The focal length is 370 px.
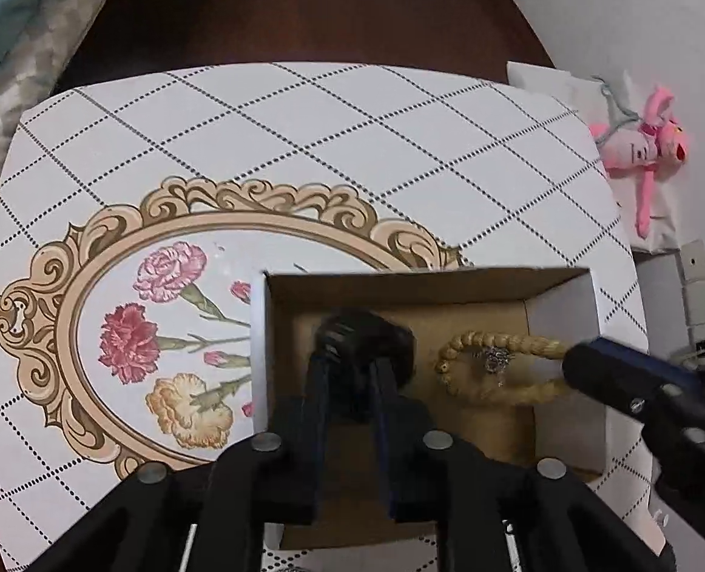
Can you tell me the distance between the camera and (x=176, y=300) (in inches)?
8.08

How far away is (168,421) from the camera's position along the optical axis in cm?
18.8

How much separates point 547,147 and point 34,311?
1.395ft

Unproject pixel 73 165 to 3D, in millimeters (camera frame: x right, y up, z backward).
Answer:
(-210, 89, -211)

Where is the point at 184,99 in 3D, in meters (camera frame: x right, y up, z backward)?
(-0.128, 0.142, -0.238)

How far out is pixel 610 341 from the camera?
12.3cm

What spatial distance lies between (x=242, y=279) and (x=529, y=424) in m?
0.208

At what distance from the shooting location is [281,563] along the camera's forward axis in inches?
6.97

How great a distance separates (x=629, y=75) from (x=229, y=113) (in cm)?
88.2

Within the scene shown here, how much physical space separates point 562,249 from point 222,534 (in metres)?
0.287

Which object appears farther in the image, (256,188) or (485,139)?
(485,139)

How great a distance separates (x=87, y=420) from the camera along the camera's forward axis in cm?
17.7

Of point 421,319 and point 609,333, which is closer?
point 421,319

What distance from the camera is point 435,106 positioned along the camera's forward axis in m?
0.270

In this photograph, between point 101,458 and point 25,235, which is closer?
point 101,458

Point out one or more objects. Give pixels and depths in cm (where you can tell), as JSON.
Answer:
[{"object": "wooden beads", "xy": [502, 340]}, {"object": "cardboard box", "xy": [564, 285], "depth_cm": 19.7}]

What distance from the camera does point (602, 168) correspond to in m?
0.290

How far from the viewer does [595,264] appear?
10.26 inches
